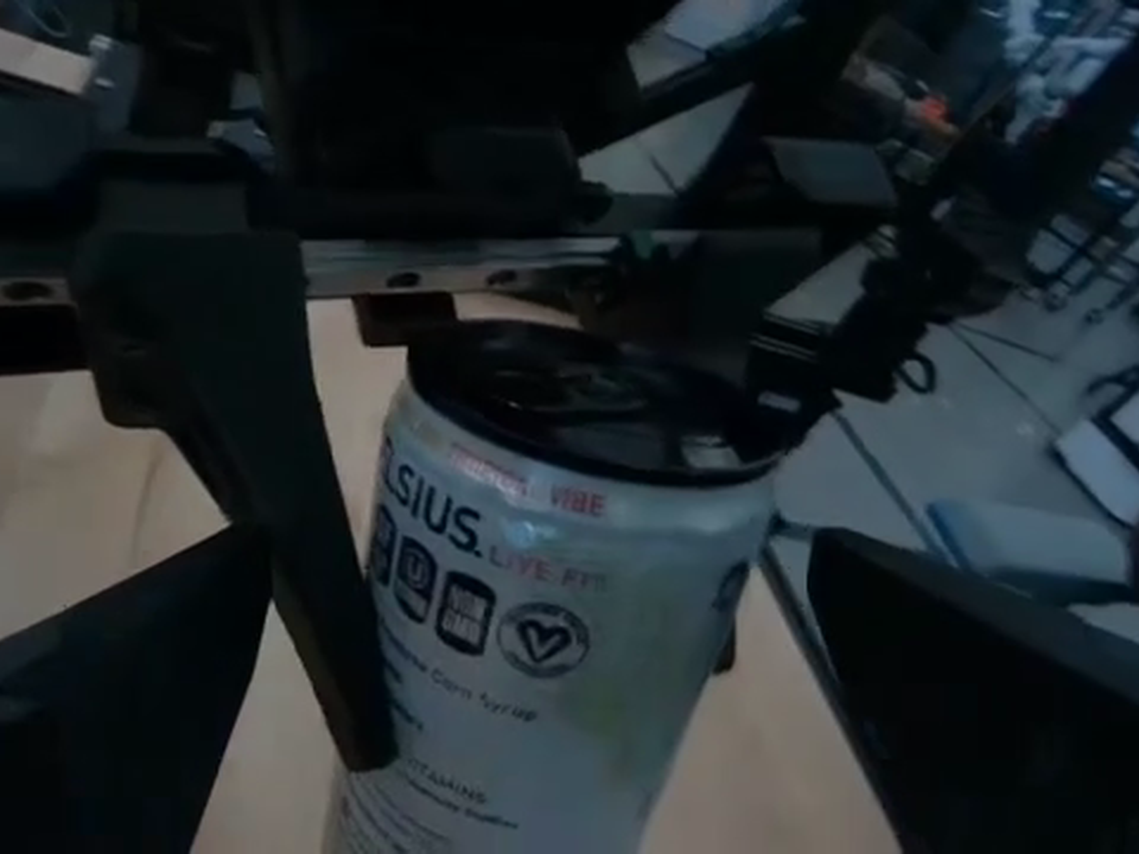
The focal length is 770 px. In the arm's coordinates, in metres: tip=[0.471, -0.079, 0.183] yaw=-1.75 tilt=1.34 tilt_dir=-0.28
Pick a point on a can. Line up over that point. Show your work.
Can: pixel (575, 485)
Where the gripper would land: (560, 568)
Error right in the picture ≈ -0.008 m
Error up in the picture ≈ -0.007 m (measured in the arm's xy plane; from this camera angle, the point appears above the landing spot)
Picture right, in the arm's axes = (cos(yaw), sin(yaw)) = (cos(-1.75), sin(-1.75)) = (-0.178, -0.984)
Picture up, in the arm's axes = (-sin(yaw), cos(yaw)) = (0.984, -0.178)
Move = error right · picture right + error up · picture up = -0.008 · (-0.178, -0.984) + (-0.007) · (0.984, -0.178) = (-0.005, 0.009) m
Goal = tip + move = (0.471, -0.079) + (-0.005, 0.009) = (0.466, -0.070) m
Distance to move = √((-0.005)² + 0.009²) = 0.010 m
Lined up to begin with (within 0.02 m)? 0.010 < 0.02, so yes
